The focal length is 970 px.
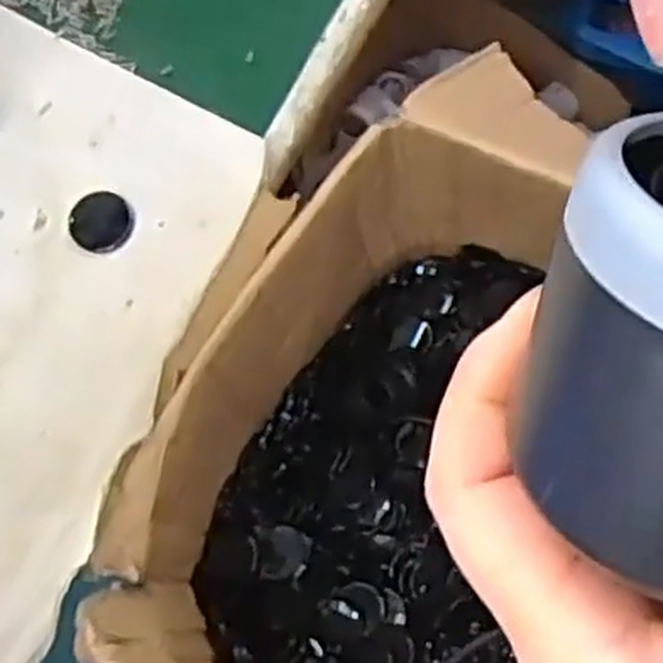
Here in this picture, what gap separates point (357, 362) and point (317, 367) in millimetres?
33

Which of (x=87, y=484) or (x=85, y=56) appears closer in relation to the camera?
(x=87, y=484)

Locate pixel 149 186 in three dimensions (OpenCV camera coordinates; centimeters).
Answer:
(-11.0, -8.9, 61.0)

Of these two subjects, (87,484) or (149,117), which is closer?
(87,484)

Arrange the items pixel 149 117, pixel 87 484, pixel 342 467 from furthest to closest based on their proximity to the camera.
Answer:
pixel 342 467 → pixel 149 117 → pixel 87 484

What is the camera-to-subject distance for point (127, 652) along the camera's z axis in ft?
1.847

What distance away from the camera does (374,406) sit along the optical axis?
2.566 ft

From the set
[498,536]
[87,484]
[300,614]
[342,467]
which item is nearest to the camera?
[498,536]

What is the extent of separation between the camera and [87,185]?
24.30 inches

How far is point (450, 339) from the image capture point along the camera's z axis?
81.4 cm

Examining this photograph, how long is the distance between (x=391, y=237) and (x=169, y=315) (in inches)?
10.34

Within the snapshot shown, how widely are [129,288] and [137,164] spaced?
8.2 centimetres

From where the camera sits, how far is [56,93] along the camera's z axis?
0.643 m

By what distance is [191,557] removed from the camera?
709 mm

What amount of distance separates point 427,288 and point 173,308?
0.970 feet

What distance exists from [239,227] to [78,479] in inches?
6.76

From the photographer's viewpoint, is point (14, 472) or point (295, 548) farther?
point (295, 548)

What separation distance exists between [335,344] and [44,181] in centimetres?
26.6

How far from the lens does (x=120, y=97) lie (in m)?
0.635

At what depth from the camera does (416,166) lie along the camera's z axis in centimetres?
65.9

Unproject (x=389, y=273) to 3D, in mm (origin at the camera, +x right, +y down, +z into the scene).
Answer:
(50, -49, 810)

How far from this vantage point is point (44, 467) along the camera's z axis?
1.883 feet

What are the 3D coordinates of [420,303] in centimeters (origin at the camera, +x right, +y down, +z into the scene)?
(7.7, -2.4, 82.2)
